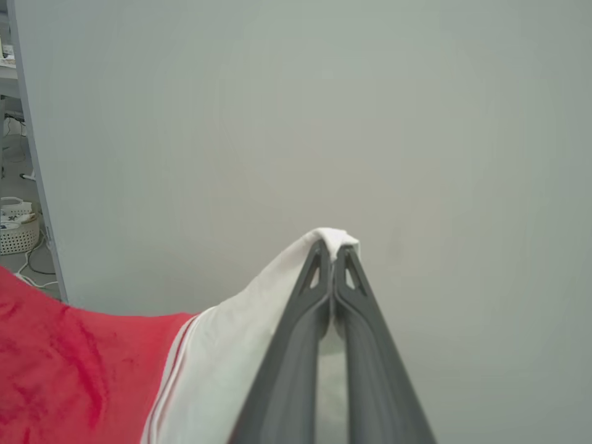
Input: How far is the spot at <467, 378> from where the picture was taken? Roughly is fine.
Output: 16 in.
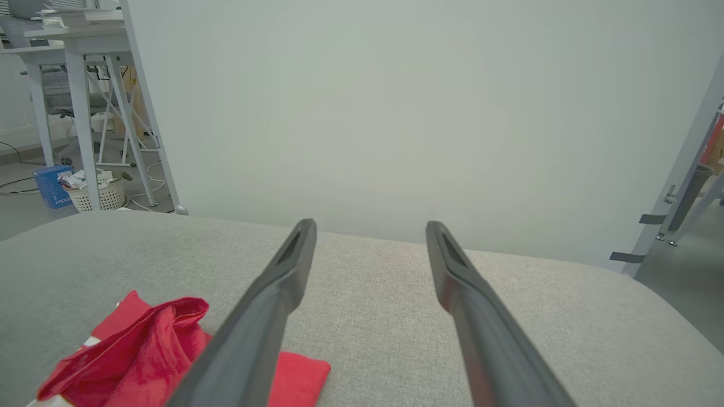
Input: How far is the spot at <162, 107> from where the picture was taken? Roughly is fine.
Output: 29 in.
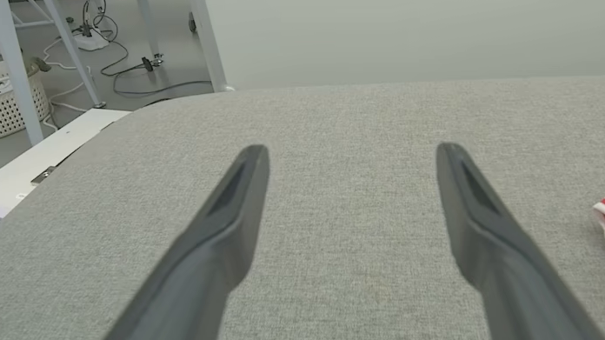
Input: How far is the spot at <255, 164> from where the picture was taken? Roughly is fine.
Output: 4 in.
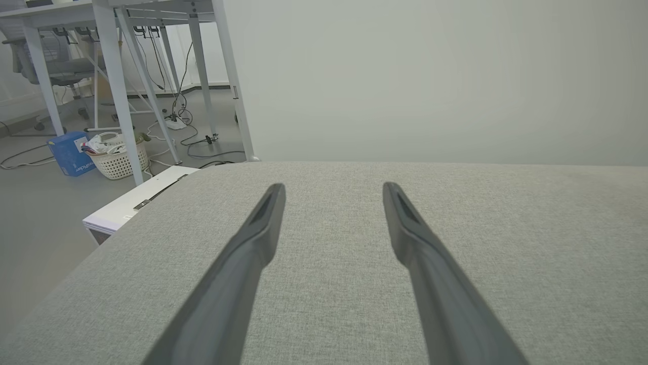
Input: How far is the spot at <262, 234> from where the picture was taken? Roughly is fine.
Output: 3 in.
